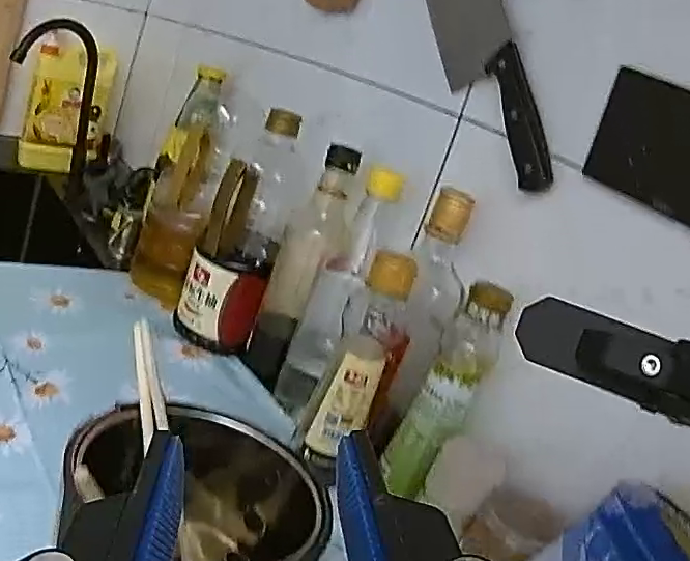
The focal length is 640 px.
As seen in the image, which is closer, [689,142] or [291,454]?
[291,454]

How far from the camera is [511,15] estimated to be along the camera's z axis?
19.98 inches

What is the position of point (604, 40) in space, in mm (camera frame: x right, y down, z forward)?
(204, -182, 442)

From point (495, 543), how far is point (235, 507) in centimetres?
22.4

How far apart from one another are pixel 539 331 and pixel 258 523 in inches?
6.30

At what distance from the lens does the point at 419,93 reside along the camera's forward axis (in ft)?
1.930

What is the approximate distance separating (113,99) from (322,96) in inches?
23.71

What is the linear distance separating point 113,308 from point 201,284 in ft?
0.377

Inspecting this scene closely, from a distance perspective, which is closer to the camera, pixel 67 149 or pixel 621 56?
pixel 621 56

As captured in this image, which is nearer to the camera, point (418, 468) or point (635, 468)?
point (635, 468)

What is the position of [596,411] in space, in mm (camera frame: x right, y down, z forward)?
(188, 94, 442)

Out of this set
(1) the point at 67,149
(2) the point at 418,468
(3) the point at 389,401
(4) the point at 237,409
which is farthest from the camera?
(1) the point at 67,149

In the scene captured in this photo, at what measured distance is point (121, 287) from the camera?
2.394 feet

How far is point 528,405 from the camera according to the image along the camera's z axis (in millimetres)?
487

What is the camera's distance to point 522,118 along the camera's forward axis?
48.1 cm

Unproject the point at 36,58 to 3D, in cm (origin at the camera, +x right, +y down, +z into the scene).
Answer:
(-53.4, -39.9, 99.0)

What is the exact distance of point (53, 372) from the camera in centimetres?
52.4

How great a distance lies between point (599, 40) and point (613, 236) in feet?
0.498

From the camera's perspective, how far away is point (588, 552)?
380 mm

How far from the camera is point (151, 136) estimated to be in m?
1.030

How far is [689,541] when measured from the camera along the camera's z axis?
1.148ft

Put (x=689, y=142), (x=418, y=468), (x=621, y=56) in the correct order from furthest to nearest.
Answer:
1. (x=418, y=468)
2. (x=621, y=56)
3. (x=689, y=142)

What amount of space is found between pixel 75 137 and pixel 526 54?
83.2 centimetres
